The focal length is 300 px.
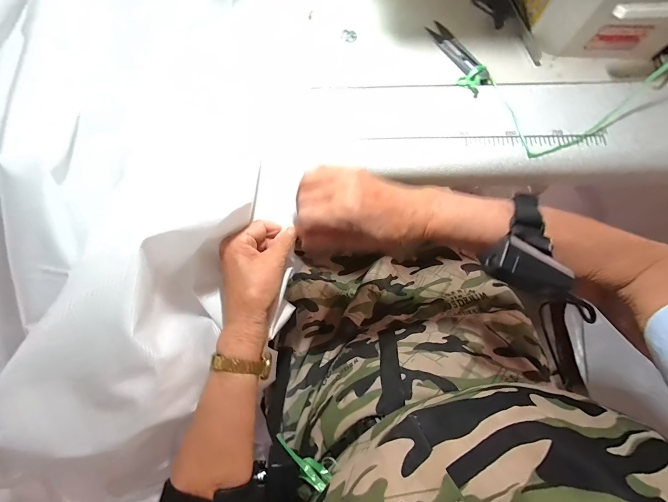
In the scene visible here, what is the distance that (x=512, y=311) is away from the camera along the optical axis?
16.18 inches

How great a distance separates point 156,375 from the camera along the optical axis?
0.743 ft

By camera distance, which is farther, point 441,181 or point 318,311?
point 318,311

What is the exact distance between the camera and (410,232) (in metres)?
0.269

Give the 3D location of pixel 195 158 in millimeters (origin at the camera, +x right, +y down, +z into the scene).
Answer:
(-148, -99, 317)

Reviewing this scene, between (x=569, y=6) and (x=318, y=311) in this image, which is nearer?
(x=569, y=6)

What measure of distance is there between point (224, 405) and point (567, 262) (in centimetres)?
31.6

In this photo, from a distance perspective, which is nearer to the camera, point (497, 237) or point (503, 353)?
point (497, 237)

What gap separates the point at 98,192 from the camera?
10.77 inches

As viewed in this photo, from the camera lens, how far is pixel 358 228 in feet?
0.842

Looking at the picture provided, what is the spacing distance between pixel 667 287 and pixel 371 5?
405 millimetres

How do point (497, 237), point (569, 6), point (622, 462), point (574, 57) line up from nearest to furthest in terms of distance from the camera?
point (622, 462)
point (497, 237)
point (569, 6)
point (574, 57)

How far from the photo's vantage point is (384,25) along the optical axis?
35.8 centimetres

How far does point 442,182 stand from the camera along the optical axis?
328 mm

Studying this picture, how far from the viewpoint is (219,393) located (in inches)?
9.88

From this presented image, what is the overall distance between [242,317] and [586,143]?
15.44 inches

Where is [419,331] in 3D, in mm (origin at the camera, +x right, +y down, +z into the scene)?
(111, 104, 382)

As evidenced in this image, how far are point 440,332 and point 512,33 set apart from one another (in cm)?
36.0

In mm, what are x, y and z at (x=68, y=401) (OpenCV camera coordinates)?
(-179, 101, 199)

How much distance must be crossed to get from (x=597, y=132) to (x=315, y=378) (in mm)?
427

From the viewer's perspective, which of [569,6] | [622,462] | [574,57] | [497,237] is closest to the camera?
[622,462]

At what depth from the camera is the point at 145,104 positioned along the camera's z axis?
0.295 meters

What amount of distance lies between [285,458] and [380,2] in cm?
50.8
